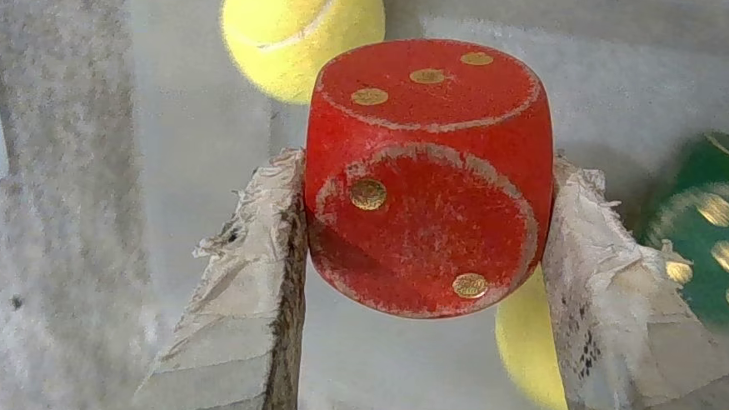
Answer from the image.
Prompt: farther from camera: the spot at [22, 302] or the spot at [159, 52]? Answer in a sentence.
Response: It would be the spot at [22, 302].

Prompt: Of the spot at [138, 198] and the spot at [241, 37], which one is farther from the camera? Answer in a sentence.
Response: I think the spot at [138, 198].

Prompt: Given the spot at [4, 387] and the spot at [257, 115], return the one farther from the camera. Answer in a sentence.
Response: The spot at [4, 387] is further away.

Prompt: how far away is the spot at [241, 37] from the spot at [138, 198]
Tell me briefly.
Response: Around 210 millimeters.

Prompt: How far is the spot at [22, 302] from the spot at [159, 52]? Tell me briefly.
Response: About 326 millimeters apart.

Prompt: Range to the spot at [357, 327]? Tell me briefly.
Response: 309 millimeters from the camera.

